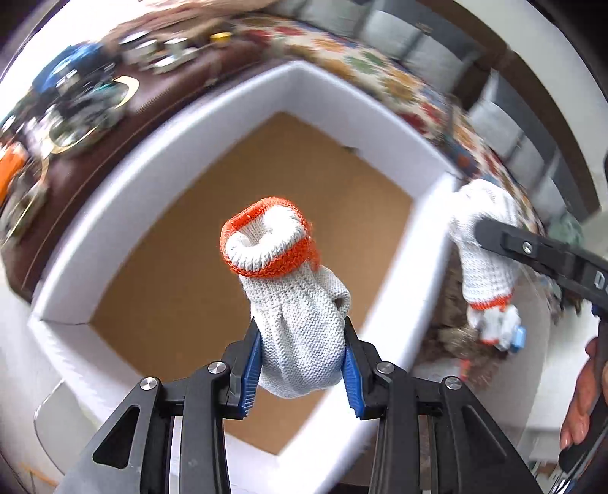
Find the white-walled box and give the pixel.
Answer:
(160,152)

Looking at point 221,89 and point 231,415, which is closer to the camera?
point 231,415

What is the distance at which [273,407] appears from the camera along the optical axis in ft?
0.78

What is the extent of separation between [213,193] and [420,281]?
272 millimetres

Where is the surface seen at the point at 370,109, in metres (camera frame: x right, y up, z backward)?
(0.107, 0.229, -0.279)

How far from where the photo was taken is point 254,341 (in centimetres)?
9.3

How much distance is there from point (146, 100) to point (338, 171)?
511 millimetres

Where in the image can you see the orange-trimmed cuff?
(266, 238)

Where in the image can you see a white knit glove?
(293, 300)

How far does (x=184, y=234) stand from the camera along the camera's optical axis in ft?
0.86

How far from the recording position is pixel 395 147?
31.1cm

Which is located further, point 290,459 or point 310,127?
point 310,127

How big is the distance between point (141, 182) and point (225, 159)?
145 mm

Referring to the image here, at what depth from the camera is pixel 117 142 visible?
13.84 inches

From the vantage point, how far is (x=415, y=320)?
0.653ft

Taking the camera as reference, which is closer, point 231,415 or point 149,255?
point 231,415

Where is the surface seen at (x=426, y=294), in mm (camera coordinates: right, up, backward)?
(130, -31, -209)

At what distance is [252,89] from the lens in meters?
0.24

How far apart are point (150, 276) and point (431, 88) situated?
1.31 m

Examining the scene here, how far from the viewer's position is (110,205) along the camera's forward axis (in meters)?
0.16
